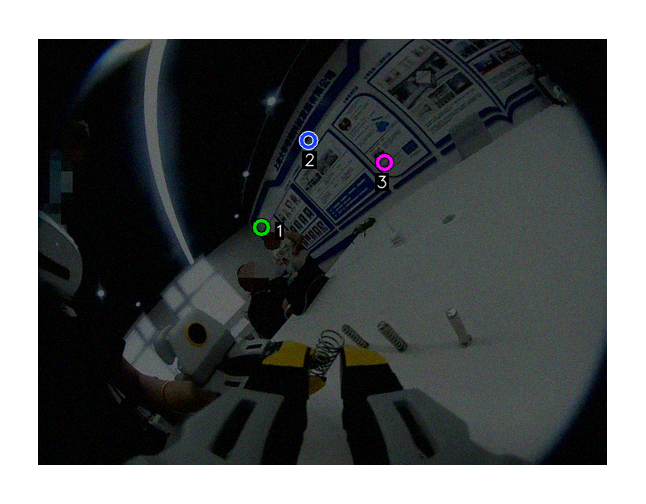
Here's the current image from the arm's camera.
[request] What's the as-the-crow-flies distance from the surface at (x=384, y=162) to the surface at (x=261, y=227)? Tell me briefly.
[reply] About 368 centimetres.
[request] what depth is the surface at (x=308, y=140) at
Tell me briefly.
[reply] That's 231 centimetres.
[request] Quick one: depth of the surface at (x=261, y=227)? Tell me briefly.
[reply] Looks like 471 centimetres.
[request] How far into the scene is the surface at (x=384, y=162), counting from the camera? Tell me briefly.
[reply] That's 198 centimetres.
